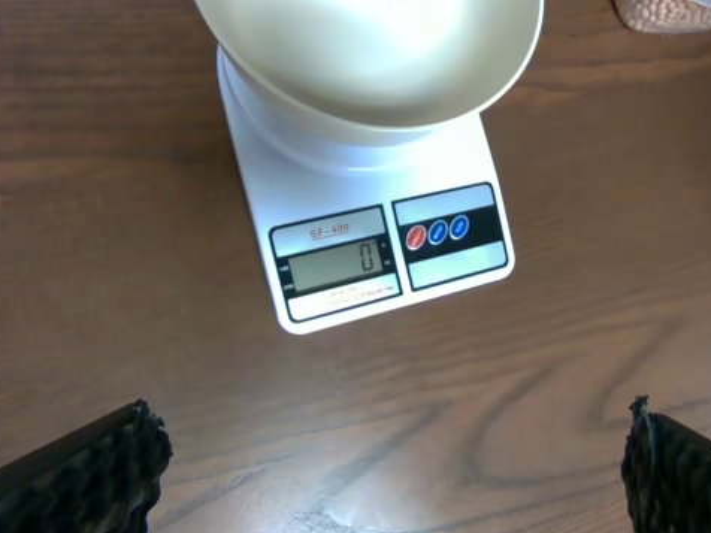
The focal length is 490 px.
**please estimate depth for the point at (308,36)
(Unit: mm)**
276 millimetres

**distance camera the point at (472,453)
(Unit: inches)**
11.7 inches

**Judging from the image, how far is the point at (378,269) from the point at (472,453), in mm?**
130 millimetres

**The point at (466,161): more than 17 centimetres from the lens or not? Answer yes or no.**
Yes

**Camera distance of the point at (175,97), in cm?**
29.7 centimetres

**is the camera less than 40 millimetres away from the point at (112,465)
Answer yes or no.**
No

